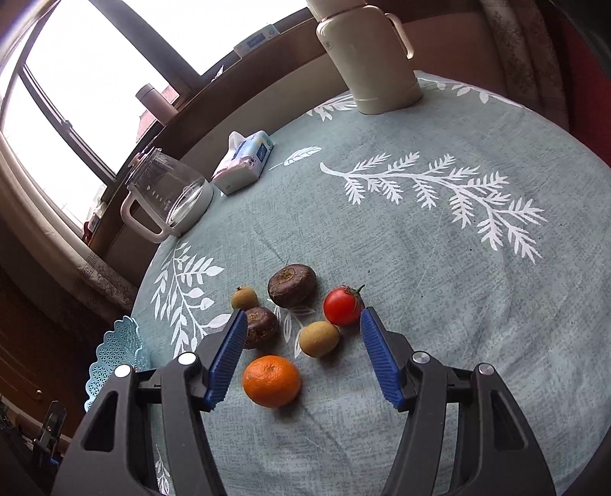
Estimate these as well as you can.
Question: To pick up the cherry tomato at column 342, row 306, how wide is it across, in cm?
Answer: The cherry tomato at column 342, row 306 has a width of 2.8 centimetres.

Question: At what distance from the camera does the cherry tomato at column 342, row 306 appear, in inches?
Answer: From where the picture was taken, the cherry tomato at column 342, row 306 is about 6.1 inches away.

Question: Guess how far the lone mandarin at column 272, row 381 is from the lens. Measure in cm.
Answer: The distance from the camera to the lone mandarin at column 272, row 381 is 13.6 centimetres.

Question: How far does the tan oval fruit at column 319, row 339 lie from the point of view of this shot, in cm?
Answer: Along the camera's viewing axis, the tan oval fruit at column 319, row 339 is 14.9 centimetres out.

